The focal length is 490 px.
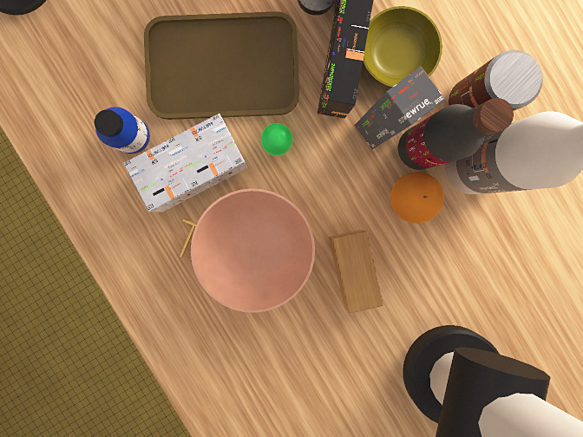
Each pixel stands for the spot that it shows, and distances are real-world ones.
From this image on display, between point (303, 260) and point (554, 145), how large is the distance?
1.038 ft

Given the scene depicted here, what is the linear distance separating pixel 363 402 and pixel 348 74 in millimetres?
439

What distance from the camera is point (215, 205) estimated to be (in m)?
0.612

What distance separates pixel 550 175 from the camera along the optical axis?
0.475 metres

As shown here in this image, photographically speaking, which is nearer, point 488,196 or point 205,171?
point 205,171

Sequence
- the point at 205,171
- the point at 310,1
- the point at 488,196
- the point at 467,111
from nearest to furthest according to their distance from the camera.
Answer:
the point at 467,111 < the point at 205,171 < the point at 310,1 < the point at 488,196

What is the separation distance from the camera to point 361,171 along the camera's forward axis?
0.675 meters

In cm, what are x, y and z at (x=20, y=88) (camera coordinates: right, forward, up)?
(-37.1, 65.5, 17.7)

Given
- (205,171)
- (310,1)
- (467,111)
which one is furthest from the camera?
(310,1)

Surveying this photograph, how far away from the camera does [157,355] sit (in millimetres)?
667

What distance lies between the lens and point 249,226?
0.666 meters

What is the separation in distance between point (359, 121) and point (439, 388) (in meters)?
0.351

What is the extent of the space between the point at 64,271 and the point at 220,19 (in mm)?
1171

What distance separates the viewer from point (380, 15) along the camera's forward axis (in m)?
0.649

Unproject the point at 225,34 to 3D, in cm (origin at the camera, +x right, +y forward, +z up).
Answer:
(-9.1, 66.2, 25.1)

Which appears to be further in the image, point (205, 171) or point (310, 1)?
point (310, 1)

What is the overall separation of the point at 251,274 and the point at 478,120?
0.352 m

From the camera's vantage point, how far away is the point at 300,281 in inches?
24.59

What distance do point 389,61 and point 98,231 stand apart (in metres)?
0.461

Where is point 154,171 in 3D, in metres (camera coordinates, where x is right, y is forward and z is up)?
(-0.166, 0.587, 0.057)

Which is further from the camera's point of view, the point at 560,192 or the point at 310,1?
the point at 560,192

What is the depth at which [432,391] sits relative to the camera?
0.647 metres

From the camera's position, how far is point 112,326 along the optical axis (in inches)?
60.98
